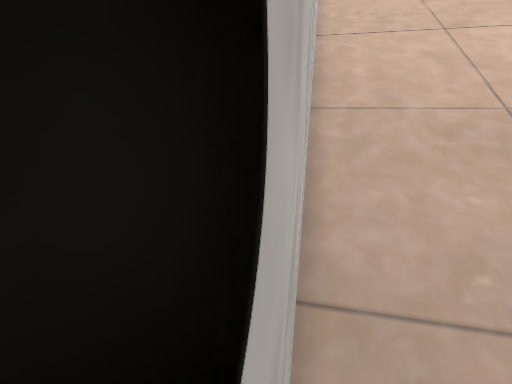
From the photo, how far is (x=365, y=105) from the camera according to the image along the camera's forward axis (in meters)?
0.585

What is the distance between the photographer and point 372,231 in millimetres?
378

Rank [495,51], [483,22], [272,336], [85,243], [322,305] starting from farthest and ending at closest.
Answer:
[483,22], [495,51], [322,305], [85,243], [272,336]

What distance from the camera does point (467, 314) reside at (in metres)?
0.296

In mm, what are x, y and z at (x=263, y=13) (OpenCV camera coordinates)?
(7, -178, 250)

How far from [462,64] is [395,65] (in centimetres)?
16.0

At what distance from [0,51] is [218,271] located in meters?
0.146

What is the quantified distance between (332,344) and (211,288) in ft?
0.704

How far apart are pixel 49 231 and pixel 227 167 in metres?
0.122

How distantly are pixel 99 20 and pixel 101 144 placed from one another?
3.1 cm

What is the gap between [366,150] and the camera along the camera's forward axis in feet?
1.606

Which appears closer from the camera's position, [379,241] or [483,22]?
[379,241]

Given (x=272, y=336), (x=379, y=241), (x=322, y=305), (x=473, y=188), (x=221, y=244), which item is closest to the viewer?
(x=272, y=336)

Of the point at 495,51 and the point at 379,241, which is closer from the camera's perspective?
the point at 379,241

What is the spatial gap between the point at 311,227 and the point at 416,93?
1.497 ft

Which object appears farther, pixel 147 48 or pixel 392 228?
pixel 392 228

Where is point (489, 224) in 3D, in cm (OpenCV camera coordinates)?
(34.0, 4.7, 36.5)

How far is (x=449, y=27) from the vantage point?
2.640 feet

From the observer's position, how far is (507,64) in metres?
0.630

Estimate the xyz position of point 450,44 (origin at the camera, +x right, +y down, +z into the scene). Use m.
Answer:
(0.566, -0.429, 0.730)

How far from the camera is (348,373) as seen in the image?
0.897 ft

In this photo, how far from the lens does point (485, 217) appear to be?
0.373m

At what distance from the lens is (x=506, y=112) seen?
0.516m
